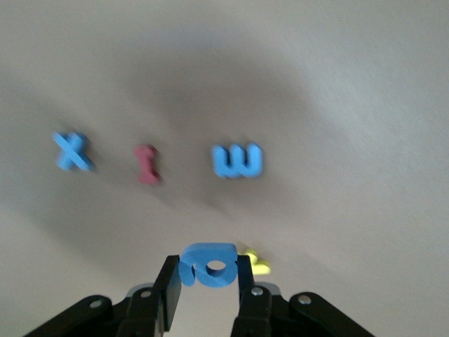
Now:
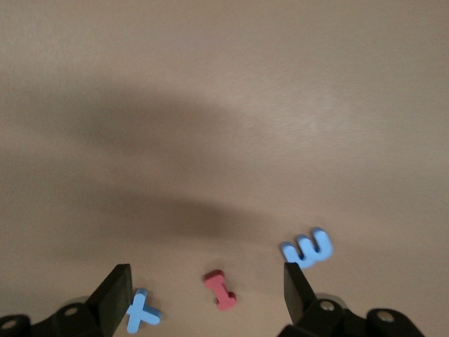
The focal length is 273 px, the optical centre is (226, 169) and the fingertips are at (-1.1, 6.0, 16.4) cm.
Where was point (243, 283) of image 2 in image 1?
[170, 169]
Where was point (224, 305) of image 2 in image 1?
[143, 178]
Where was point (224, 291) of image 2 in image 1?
[150, 166]
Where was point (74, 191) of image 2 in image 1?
out of view
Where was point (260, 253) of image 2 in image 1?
[192, 146]
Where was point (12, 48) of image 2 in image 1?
out of view
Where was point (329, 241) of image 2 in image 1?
[260, 161]
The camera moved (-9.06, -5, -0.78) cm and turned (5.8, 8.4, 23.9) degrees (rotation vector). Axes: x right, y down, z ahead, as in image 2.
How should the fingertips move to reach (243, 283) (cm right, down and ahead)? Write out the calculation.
Same point in image 1: (170, 169)
Lens distortion: small
With the camera's turn undone = (170, 169) rotated by (-5.8, -8.4, -23.9) degrees = (138, 229)
Shift in x = 138 − 243 = -105 px
Pixels from centre = 138 − 226 = -88 px
Depth = (focal length × move right − pixels from centre × move ahead) / shift = (273 × (-9.06) − (-88) × (-0.78)) / (-105) = (-2473.38 − 68.64) / (-105) = -2542.02 / (-105) = 24.2 cm
Right of the camera = (x − centre x) × depth / focal length = (243 − 226) × 24.2 / 273 = 1.5 cm
Down from the camera = (y − centre y) × depth / focal length = (283 − 169) × 24.2 / 273 = 10.1 cm
Offset = (right, down, depth) − fingertips = (1.5, 10.1, 24.2) − (-1.1, 6.0, 16.4) = (2.6, 4.1, 7.8) cm
Between the fingers? no
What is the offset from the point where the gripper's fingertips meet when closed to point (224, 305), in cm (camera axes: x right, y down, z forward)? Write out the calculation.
Same point in image 1: (143, 178)
Lens distortion: small
With the camera's turn undone = (143, 178) rotated by (-5.8, -8.4, -23.9) degrees = (114, 250)
Shift in x = 114 − 224 = -110 px
Pixels from centre = 114 − 226 = -112 px
Depth = (focal length × move right − pixels from centre × move ahead) / shift = (273 × (-9.06) − (-112) × (-0.78)) / (-110) = (-2473.38 − 87.36) / (-110) = -2560.74 / (-110) = 23.3 cm
Right of the camera = (x − centre x) × depth / focal length = (224 − 226) × 23.3 / 273 = -0.2 cm
Down from the camera = (y − centre y) × depth / focal length = (305 − 169) × 23.3 / 273 = 11.6 cm
Offset = (right, down, depth) − fingertips = (-0.2, 11.6, 23.3) − (-1.1, 6.0, 16.4) = (0.9, 5.6, 6.9) cm
Between the fingers? no
